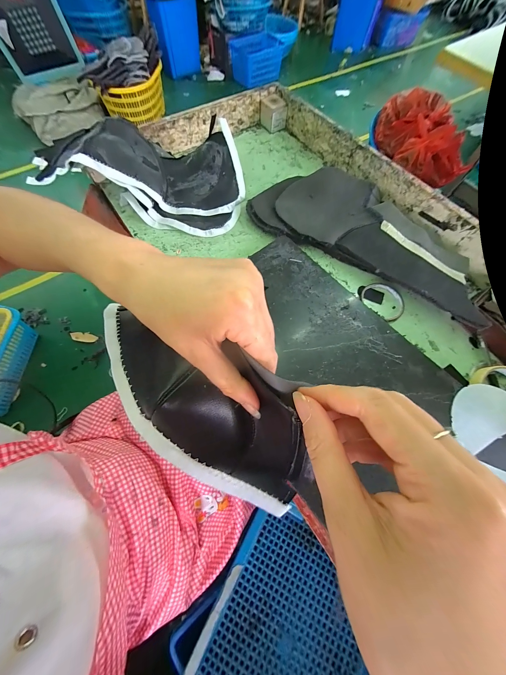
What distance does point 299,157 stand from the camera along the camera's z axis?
0.600m

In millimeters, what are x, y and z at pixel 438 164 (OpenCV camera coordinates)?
(921, -859, 1137)

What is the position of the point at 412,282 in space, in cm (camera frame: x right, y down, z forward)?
(28.6, -10.0, 41.2)

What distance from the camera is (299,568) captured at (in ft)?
1.624

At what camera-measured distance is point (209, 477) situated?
7.85 inches

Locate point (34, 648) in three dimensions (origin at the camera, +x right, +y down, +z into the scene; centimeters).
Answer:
(-13.3, 18.9, 13.9)

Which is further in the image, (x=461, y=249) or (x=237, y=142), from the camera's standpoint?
(x=237, y=142)

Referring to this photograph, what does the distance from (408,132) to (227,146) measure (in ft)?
3.818

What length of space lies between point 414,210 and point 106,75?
7.136ft

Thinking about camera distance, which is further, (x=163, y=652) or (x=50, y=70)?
(x=50, y=70)

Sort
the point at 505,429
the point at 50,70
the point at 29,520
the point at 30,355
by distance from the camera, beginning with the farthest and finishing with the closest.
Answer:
the point at 50,70 → the point at 30,355 → the point at 505,429 → the point at 29,520

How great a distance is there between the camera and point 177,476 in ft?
1.160

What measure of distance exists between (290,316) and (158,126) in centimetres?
53.9

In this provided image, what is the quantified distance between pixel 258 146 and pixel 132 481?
2.573 feet

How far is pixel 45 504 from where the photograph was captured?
193mm

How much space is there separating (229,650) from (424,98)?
2119 millimetres

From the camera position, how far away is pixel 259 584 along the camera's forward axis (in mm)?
481

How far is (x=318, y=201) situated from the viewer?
494 millimetres

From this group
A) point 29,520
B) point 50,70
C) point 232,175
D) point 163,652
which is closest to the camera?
point 29,520

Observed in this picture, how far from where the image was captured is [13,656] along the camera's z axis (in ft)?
0.444

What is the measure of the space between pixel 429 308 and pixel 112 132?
2.299 feet

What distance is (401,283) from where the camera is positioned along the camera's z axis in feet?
1.376

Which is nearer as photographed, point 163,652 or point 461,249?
point 461,249
